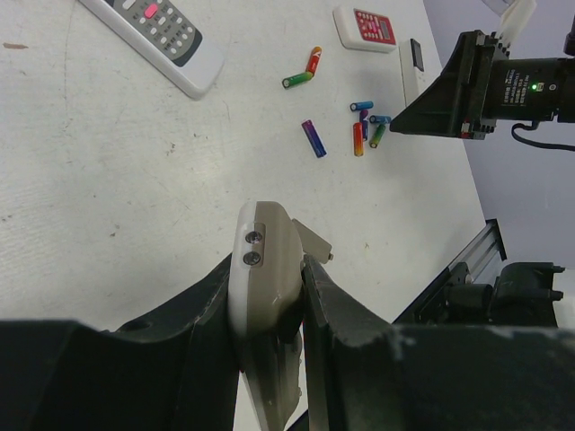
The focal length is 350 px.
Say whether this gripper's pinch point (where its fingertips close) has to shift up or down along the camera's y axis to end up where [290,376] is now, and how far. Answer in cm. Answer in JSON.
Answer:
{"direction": "down", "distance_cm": 4.3}

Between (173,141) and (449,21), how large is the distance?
665mm

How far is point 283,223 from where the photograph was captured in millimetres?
116

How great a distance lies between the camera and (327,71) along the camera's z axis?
437mm

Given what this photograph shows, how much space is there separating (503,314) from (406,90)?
36.0cm

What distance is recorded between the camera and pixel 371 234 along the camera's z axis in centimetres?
44.7

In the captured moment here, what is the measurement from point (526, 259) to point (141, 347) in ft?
2.846

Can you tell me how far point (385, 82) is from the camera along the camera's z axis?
0.532 m

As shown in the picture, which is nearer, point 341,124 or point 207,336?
point 207,336

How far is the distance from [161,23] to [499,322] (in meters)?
0.512

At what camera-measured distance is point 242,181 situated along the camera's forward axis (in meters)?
0.323

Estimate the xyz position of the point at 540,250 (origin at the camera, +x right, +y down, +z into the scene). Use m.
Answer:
(0.518, 0.064, 0.711)

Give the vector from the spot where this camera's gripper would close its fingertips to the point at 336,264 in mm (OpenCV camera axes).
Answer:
(61, 33, 244)

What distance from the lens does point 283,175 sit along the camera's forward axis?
14.11 inches

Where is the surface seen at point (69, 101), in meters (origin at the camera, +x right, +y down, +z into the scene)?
(-0.145, -0.080, 0.235)

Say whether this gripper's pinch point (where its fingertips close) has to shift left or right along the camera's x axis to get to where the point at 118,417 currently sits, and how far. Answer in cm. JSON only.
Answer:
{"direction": "left", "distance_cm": 1.7}

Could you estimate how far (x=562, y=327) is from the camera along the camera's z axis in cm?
41.0

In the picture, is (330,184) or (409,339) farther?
(330,184)

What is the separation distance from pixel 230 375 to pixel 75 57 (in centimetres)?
24.7

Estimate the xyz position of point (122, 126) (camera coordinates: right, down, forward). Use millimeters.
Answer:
(-119, -68, 257)

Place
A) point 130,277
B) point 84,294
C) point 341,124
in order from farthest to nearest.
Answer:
1. point 341,124
2. point 130,277
3. point 84,294

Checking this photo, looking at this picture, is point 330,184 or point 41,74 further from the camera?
point 330,184

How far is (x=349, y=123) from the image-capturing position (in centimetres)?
45.2

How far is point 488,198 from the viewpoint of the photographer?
2.444 ft

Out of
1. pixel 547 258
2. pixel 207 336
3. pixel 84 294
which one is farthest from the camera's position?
pixel 547 258

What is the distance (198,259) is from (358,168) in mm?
252

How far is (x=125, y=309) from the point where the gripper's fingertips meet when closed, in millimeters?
145
